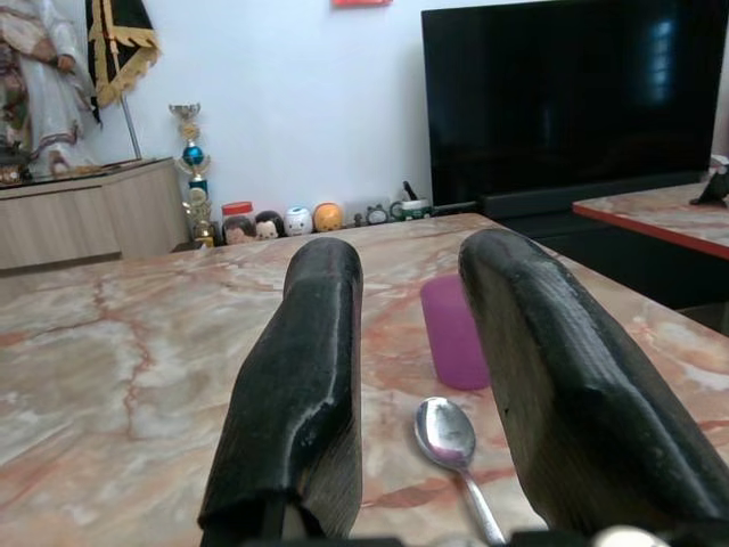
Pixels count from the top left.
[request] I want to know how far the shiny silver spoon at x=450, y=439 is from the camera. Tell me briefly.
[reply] That's 31 cm.
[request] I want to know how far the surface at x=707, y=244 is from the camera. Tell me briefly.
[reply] That's 68 cm.
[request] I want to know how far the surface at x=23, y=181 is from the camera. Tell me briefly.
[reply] That's 103 cm.
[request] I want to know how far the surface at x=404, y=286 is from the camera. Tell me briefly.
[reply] That's 62 cm.
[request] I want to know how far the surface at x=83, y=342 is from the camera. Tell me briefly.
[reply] That's 56 cm.
